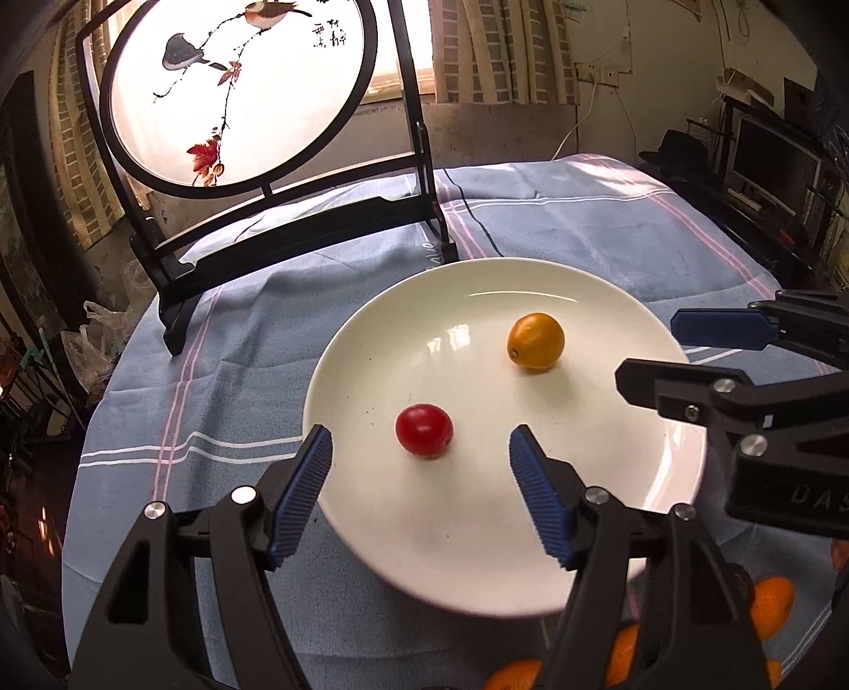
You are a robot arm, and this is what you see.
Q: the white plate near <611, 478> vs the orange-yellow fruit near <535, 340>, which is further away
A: The orange-yellow fruit lies farther out.
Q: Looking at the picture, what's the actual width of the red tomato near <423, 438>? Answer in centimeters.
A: Something like 3.3cm.
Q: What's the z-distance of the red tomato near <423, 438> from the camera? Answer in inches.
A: 6.7in.
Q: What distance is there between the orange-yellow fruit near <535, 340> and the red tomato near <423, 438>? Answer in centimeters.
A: I'd say 9.4cm.
